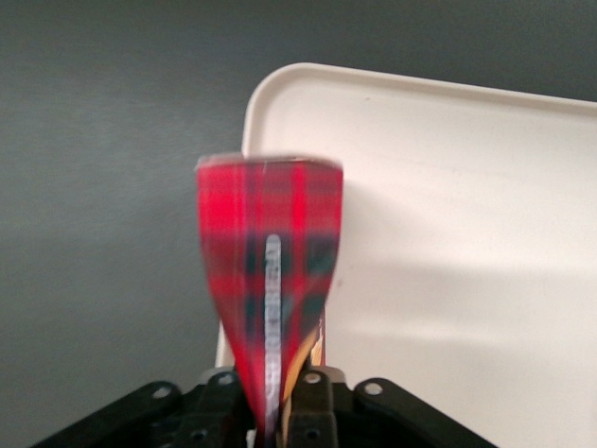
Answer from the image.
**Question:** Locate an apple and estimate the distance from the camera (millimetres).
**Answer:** Apple not found

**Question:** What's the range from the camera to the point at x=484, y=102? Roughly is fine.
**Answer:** 231 millimetres

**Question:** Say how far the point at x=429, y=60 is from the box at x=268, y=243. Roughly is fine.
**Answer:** 179 millimetres

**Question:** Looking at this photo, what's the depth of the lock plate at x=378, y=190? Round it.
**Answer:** Not visible

